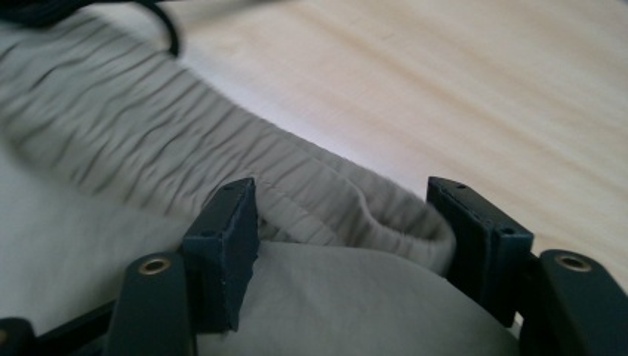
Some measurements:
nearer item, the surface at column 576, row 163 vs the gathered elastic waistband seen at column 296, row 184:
gathered elastic waistband seen at column 296, row 184
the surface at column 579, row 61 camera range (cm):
18.4
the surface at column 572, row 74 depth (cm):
17.9
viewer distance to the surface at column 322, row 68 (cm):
14.3
